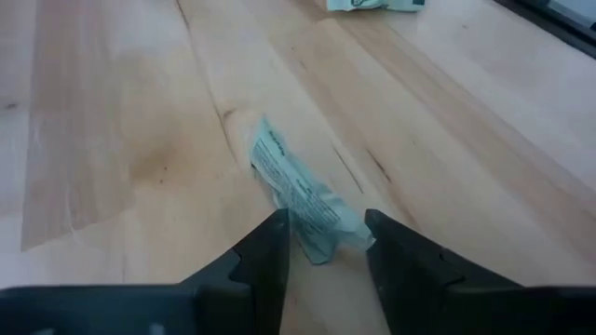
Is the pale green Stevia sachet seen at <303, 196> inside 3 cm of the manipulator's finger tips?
Yes.

